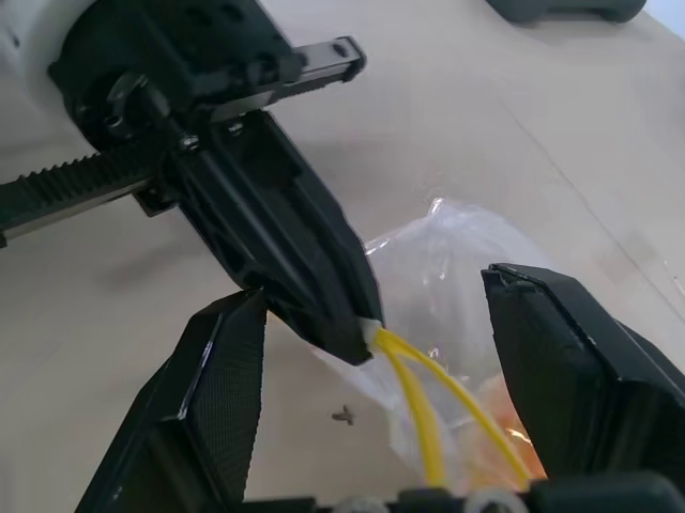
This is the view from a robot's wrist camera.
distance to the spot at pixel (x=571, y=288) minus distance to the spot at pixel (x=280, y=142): -3.7 cm
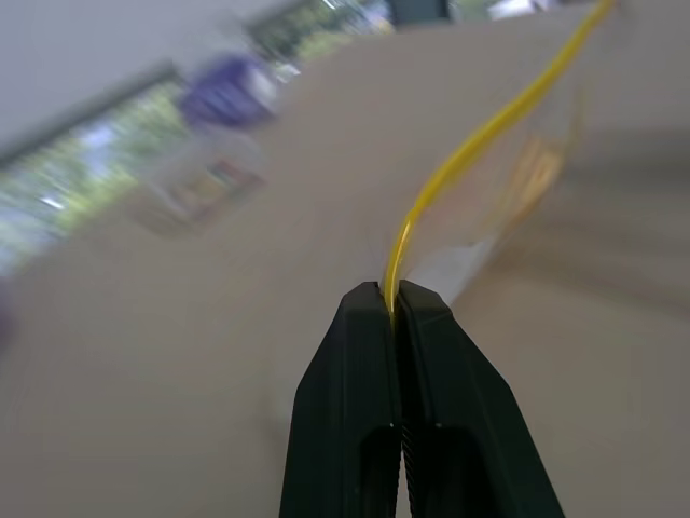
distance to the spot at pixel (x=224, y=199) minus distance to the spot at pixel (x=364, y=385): 37.2 cm
